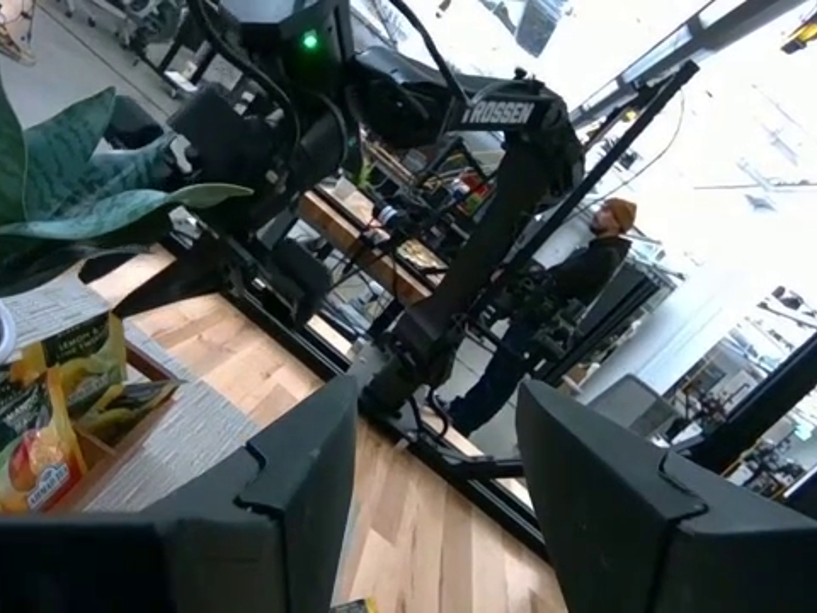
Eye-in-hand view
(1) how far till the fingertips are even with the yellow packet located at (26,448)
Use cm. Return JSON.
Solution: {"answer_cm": 15.0}
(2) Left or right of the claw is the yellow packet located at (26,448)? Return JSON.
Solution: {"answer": "left"}
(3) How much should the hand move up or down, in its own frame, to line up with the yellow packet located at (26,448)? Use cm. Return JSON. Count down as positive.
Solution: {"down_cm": 11.1}
